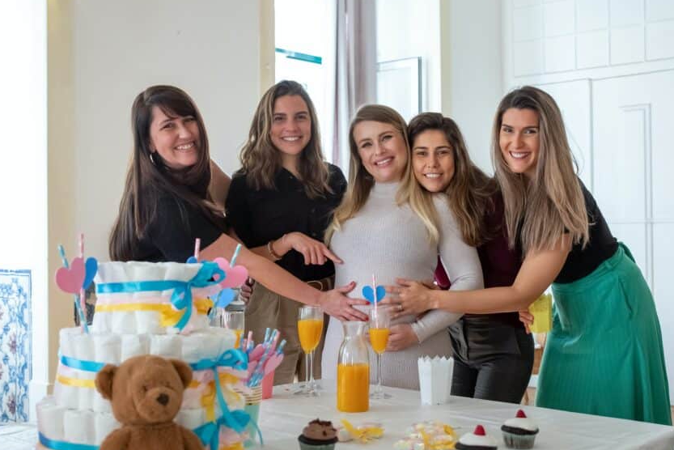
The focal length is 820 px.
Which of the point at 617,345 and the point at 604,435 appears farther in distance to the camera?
the point at 617,345

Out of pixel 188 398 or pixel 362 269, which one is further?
pixel 362 269

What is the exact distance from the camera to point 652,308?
2.23 meters

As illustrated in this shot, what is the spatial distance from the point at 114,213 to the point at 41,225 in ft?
1.03

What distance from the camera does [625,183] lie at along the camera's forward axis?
5.48 metres

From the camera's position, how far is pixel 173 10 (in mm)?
3897

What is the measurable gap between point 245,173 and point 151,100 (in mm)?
439

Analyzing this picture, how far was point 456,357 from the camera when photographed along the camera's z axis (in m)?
2.39

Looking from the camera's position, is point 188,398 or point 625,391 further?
point 625,391

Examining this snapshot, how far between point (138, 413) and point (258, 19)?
3.55 metres

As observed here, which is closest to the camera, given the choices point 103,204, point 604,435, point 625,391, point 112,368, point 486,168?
point 112,368

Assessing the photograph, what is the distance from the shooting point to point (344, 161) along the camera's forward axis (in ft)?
17.9

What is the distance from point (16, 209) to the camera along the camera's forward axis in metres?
3.53

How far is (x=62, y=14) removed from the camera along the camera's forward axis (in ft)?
11.2

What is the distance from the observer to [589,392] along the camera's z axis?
215cm

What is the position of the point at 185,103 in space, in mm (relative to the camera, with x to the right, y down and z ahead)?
(-441, -355, 2417)

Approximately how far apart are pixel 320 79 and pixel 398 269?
3.68 m

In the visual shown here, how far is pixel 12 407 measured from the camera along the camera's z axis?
11.6 feet

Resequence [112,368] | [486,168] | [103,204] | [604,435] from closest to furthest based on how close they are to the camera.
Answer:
[112,368]
[604,435]
[103,204]
[486,168]

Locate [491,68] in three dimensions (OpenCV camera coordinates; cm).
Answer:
(115, -117, 609)

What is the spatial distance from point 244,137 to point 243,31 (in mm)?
554

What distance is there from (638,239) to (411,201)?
11.7 feet

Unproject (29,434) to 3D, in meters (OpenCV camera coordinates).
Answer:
(-0.59, 0.40, 1.58)
